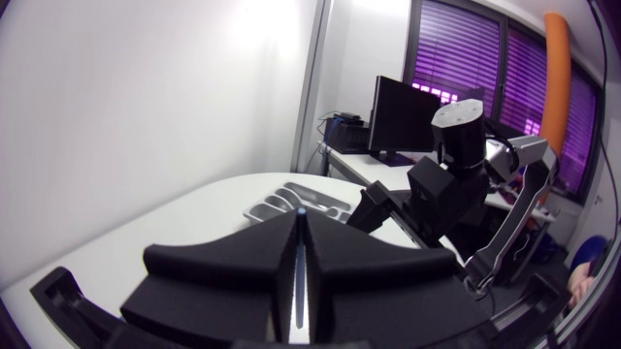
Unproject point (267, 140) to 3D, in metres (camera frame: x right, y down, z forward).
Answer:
(-0.185, -0.098, 1.187)

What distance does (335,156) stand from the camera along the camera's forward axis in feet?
4.666

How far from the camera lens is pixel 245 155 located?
1.046m

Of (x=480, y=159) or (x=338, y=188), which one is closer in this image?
(x=480, y=159)

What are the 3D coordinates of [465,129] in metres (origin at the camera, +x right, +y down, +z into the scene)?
(0.154, -0.027, 0.164)

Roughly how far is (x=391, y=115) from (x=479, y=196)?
3.831 feet

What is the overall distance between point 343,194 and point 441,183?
2.536 ft

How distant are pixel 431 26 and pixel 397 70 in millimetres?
747

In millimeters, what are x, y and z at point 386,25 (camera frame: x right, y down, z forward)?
(873, -1356, 1835)

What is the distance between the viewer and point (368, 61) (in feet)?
6.587

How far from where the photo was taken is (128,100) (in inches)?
17.50

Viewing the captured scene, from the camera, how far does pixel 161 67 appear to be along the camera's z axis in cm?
51.0

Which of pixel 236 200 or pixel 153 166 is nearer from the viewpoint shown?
pixel 153 166

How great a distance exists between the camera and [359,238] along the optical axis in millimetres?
60

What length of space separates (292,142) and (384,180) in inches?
26.06

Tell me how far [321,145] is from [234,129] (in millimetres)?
792

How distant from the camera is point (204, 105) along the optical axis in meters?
0.720

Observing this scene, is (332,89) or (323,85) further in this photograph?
(332,89)

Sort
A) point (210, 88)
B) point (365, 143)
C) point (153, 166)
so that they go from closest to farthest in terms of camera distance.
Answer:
1. point (153, 166)
2. point (210, 88)
3. point (365, 143)

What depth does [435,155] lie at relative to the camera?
1.839 m

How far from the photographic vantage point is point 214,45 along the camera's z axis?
0.665 metres

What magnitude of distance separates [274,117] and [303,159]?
30.1 cm

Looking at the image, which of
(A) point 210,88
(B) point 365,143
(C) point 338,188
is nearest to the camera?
(A) point 210,88
